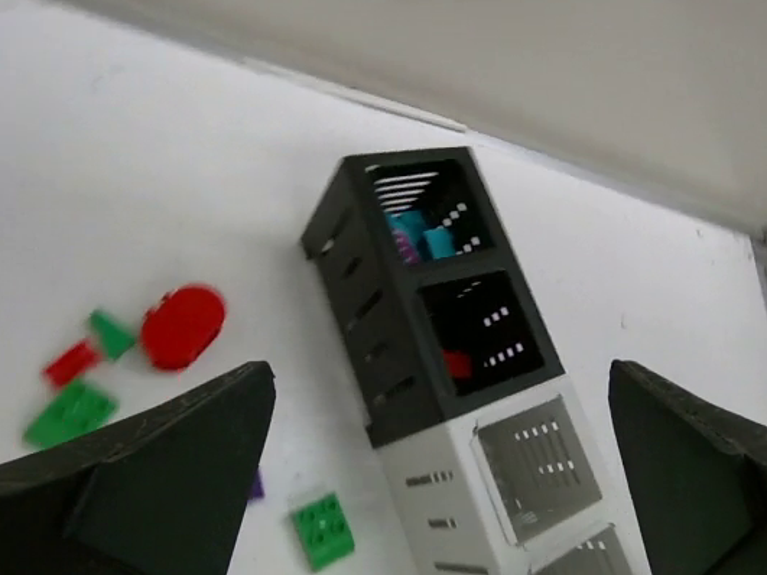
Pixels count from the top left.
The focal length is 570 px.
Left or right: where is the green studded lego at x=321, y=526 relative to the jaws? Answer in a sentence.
I'd say left.
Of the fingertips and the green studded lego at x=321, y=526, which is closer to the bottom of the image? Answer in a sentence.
The green studded lego at x=321, y=526 is nearer the bottom of the image than the fingertips.
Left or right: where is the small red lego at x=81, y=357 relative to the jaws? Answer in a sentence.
I'd say left.
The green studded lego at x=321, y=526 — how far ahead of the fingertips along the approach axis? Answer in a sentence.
It's 0.05 m.
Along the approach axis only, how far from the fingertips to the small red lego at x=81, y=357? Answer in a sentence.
It's 0.13 m.
